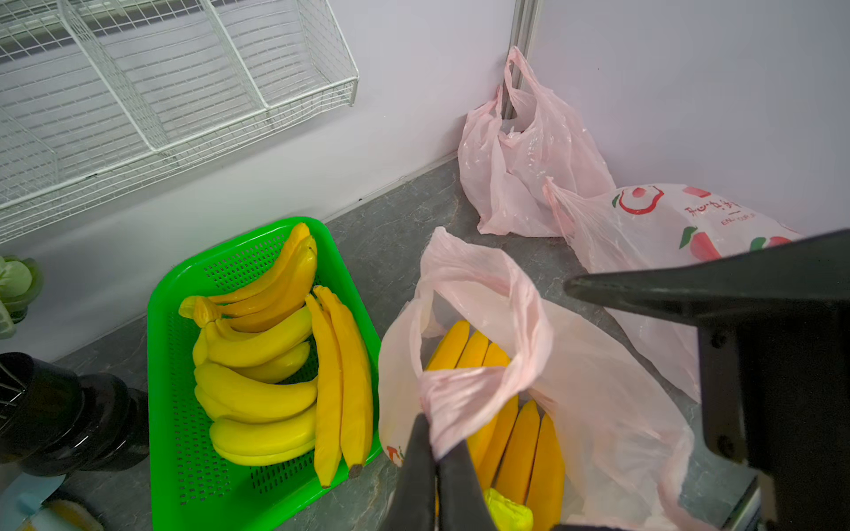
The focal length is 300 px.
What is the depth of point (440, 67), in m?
0.600
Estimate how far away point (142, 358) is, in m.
0.484
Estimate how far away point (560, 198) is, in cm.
51.7
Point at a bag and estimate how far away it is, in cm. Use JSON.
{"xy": [544, 150], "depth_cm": 64.0}
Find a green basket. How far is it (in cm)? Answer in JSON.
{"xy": [208, 493], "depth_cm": 34.0}
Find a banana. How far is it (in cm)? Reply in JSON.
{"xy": [249, 352], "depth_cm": 38.8}
